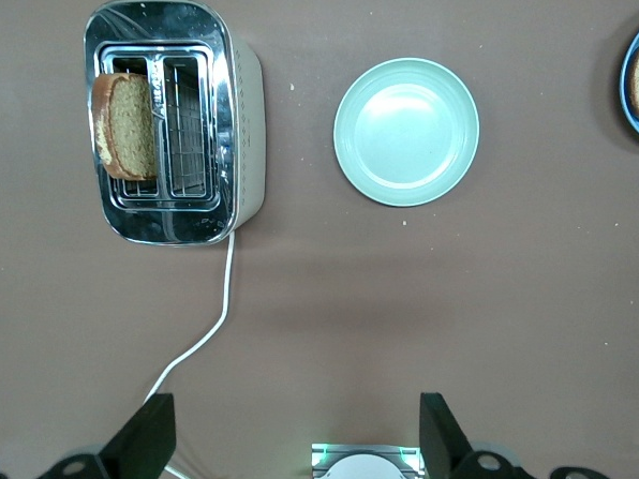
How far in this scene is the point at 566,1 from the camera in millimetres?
547

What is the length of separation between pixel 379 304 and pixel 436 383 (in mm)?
168

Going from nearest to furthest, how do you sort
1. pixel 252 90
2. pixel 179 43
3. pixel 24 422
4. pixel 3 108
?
pixel 179 43 → pixel 252 90 → pixel 3 108 → pixel 24 422

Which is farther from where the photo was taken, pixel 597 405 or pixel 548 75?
pixel 597 405

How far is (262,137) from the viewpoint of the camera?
0.566 metres

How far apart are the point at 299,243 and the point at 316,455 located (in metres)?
0.379

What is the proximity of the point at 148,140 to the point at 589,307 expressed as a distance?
0.665m

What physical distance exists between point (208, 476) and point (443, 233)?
591 millimetres

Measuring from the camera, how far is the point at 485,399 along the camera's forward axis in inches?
26.58

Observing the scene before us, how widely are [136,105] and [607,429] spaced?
2.764 ft

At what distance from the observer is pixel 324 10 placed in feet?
1.850

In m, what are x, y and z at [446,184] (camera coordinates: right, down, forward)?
(0.181, -0.078, 0.588)

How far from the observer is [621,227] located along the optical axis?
1.986 feet

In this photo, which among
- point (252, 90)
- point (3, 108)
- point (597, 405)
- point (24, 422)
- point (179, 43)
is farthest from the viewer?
point (24, 422)

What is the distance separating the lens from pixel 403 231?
2.044 feet

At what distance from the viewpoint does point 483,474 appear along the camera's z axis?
98mm

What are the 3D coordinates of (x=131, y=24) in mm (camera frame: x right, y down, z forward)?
(-183, -210, 407)

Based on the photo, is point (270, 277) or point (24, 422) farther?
point (24, 422)

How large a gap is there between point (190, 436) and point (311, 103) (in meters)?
0.593

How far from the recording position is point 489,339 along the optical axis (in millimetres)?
653

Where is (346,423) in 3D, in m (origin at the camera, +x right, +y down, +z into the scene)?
(0.046, 0.313, 0.698)

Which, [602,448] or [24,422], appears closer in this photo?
[602,448]

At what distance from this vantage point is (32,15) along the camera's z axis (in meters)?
0.584
